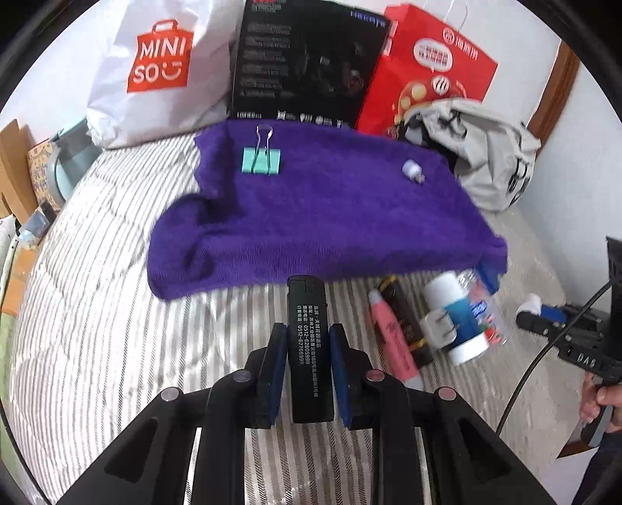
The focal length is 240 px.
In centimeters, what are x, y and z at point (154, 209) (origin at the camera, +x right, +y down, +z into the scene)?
(-15.6, -6.1, 20.2)

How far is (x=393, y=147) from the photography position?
307 millimetres

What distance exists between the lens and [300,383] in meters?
0.103

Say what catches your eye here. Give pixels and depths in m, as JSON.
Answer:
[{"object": "black lighter", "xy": [309, 342], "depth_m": 0.114}, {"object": "striped bed", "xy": [117, 310], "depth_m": 0.141}, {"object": "purple towel", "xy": [323, 217], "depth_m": 0.225}]

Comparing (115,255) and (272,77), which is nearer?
(115,255)

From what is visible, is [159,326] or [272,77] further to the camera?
[272,77]

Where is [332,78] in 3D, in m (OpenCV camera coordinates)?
(0.038, -0.291, 0.277)

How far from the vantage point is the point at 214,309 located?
161 millimetres

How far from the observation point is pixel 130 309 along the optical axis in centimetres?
14.4

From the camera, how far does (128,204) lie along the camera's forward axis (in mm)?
200

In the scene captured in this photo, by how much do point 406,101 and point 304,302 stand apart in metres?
0.369

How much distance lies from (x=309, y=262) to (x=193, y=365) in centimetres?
10.9

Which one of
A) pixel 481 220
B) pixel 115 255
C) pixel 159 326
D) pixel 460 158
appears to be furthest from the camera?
pixel 460 158

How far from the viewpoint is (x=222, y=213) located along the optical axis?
0.185 meters

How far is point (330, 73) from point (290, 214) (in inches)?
10.02

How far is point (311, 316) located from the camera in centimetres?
12.2

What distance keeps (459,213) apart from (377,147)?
0.152 m

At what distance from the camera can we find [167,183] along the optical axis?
0.225 m
